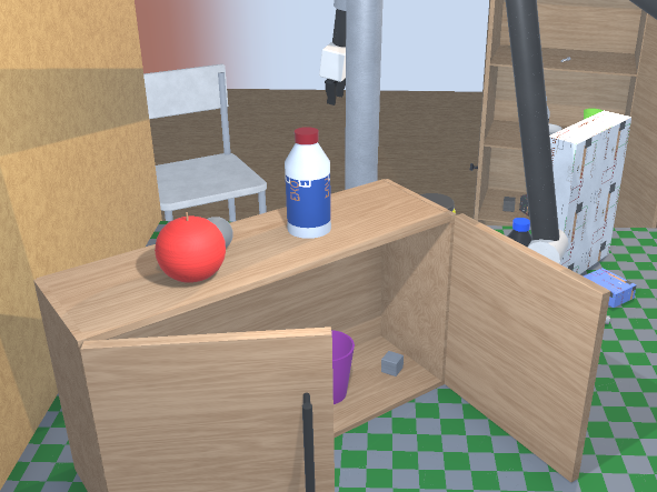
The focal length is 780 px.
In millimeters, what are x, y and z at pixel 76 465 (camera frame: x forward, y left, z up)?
(1043, 330, -288)

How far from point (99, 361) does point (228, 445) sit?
173 mm

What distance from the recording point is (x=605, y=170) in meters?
1.421

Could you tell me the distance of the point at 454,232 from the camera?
1.075m

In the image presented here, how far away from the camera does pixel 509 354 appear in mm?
1043

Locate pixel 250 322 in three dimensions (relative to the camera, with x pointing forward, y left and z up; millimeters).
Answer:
(1135, 112, -111)

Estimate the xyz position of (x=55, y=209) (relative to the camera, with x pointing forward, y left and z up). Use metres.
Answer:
(1.181, 0.405, 0.055)

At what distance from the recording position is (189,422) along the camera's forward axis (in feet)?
2.803

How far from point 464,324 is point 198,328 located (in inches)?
14.73

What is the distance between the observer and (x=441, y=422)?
1.122m

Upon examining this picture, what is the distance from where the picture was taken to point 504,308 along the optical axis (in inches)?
40.44

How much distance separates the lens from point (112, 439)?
0.857 m

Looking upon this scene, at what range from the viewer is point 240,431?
2.838 ft

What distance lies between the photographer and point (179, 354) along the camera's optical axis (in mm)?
813

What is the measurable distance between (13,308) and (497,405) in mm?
672

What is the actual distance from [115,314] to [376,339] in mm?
545
